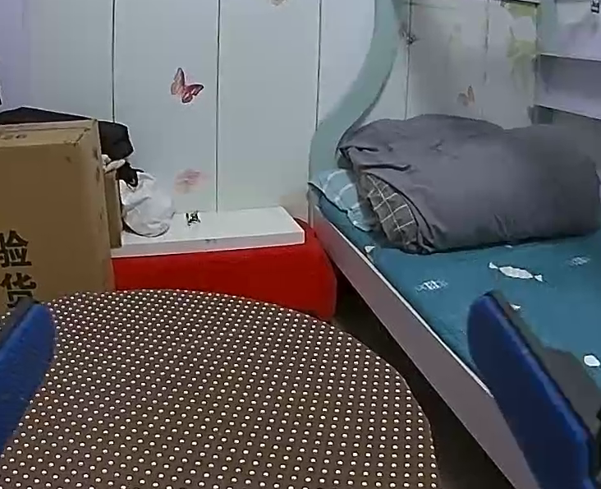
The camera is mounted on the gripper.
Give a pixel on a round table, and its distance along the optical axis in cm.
(172, 431), 44 cm
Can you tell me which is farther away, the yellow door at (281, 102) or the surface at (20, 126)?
I don't see any yellow door in this image.
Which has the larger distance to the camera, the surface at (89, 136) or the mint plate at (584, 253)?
There isn't a mint plate in this view.
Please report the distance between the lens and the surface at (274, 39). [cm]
approximately 181 cm
